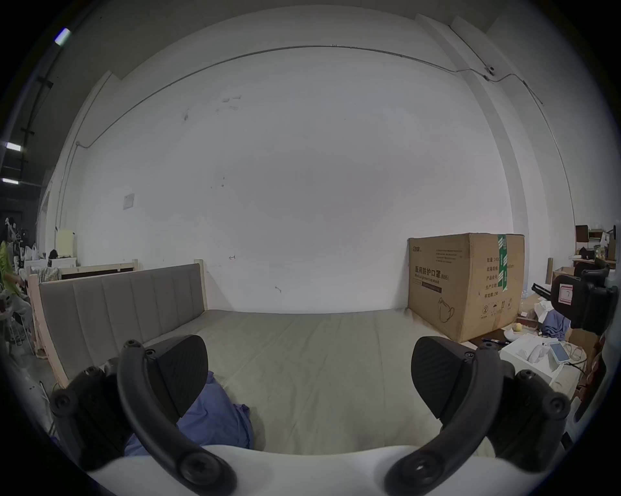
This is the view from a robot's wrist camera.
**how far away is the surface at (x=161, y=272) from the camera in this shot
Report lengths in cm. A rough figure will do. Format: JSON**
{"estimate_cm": 80}

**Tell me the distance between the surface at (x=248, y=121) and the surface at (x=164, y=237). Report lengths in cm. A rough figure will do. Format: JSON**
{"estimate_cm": 122}

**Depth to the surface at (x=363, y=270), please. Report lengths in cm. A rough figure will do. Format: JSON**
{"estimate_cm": 120}

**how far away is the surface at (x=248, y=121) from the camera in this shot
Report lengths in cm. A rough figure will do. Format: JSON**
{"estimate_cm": 123}

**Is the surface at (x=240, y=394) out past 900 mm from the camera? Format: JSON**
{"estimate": false}

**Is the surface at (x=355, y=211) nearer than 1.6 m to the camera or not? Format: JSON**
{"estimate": true}

